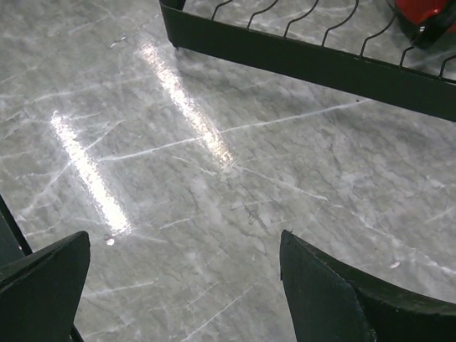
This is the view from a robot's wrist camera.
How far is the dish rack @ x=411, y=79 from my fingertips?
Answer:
9.1 inches
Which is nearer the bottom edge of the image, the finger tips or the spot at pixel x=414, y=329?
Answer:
the spot at pixel x=414, y=329
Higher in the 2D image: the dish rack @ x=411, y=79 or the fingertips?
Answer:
the dish rack @ x=411, y=79
